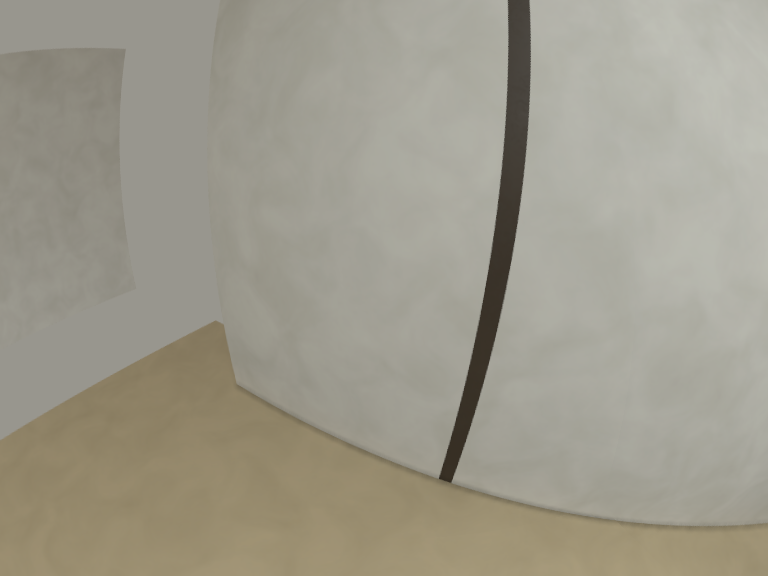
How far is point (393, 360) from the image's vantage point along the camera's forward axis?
55.24 inches

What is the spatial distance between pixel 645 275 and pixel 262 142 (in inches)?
66.16

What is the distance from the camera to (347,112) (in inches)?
44.00

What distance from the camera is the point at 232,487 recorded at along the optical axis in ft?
4.454

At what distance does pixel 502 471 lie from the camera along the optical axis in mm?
1336

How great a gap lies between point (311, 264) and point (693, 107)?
1658 mm

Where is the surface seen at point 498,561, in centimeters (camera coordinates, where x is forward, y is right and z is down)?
(104.3, 53.6, 128.0)

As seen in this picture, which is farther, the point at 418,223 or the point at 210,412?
the point at 210,412

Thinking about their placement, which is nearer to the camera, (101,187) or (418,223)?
(418,223)

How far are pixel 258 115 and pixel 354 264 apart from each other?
0.878 meters

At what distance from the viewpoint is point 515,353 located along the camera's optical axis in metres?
1.132

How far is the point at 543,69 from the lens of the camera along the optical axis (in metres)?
0.767

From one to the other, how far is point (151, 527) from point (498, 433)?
1.802 meters

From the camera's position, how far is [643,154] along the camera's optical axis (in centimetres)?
71.0

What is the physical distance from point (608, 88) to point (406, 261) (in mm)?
967

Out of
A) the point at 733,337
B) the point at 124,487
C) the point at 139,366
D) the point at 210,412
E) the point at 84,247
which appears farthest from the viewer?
the point at 84,247

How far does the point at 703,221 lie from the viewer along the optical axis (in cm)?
66.1

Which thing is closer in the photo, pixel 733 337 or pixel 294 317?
pixel 733 337

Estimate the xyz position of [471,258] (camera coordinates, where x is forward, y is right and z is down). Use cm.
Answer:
(109.9, 30.9, -10.4)

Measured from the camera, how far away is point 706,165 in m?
0.599

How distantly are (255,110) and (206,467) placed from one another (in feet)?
6.361

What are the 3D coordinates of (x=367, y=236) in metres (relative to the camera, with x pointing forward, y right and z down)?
(1.260, -0.066, -0.205)

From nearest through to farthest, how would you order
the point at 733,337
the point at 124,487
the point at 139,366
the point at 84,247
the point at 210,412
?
the point at 733,337 < the point at 124,487 < the point at 210,412 < the point at 139,366 < the point at 84,247
